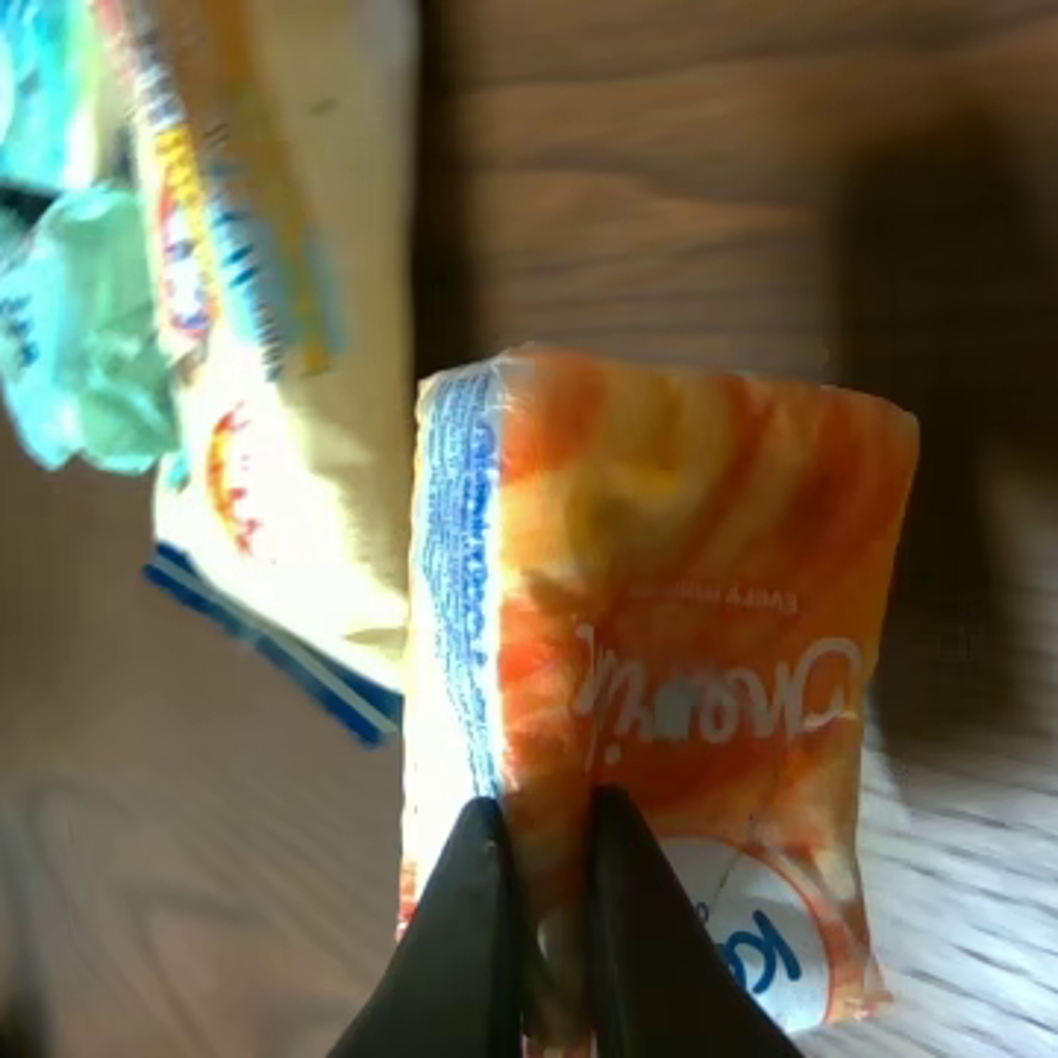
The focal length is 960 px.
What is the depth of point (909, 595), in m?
0.133
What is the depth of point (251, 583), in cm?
20.1
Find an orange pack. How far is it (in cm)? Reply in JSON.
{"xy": [656, 509], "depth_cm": 9.2}
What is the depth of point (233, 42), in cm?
16.0
